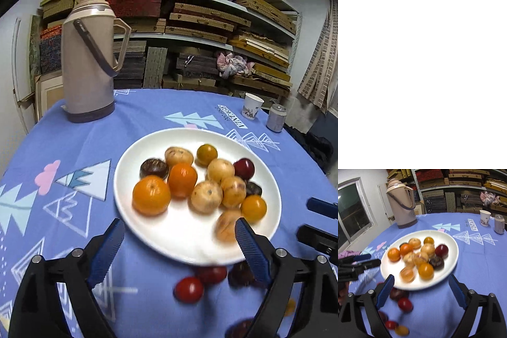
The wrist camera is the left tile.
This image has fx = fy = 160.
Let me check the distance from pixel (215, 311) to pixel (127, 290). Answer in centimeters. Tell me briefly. Between pixel (215, 311) and pixel (127, 290), the distance is 10.2 cm.
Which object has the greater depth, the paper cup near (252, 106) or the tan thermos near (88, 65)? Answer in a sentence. Of the pair the paper cup near (252, 106) and the tan thermos near (88, 65), the one farther out is the paper cup.
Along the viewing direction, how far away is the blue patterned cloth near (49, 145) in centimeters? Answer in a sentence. Along the camera's viewing axis, the blue patterned cloth near (49, 145) is 30.3 cm out.
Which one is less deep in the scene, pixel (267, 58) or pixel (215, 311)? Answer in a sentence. Of pixel (267, 58) and pixel (215, 311), the camera is closer to pixel (215, 311).
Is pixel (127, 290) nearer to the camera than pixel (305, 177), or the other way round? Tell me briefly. Depth-wise, of pixel (305, 177) and pixel (127, 290), the nearer is pixel (127, 290).
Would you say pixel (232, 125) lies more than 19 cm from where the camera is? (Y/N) Y
